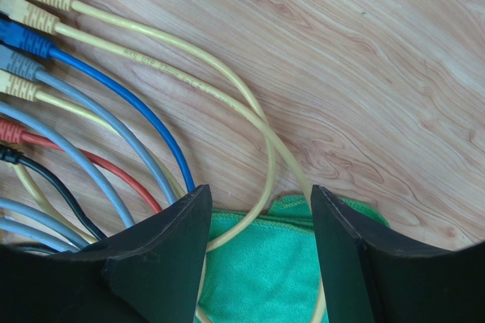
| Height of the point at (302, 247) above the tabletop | 1.6 cm. |
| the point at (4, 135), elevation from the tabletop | 2.5 cm. |
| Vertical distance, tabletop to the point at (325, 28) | 0.0 cm. |
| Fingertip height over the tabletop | 7.5 cm. |
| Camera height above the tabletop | 21.6 cm. |
